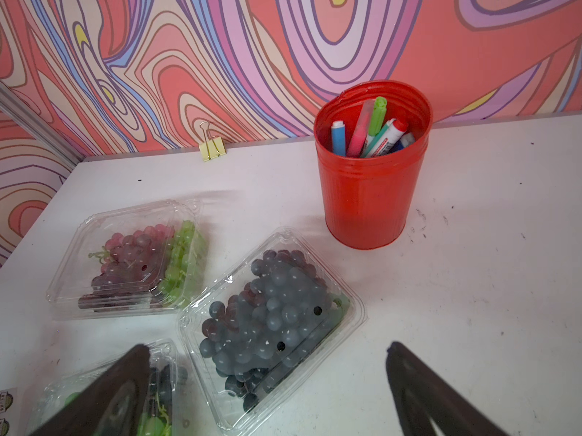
Prompt: If grasping right here misses the red cup, should the retry be further to the left or right in the camera view? Answer in JSON.
Response: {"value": "right"}

Prompt: If I slice the image with a vertical cut through the gripper, which piece, left or right, would contain the red cup? Answer in JSON.
Response: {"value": "right"}

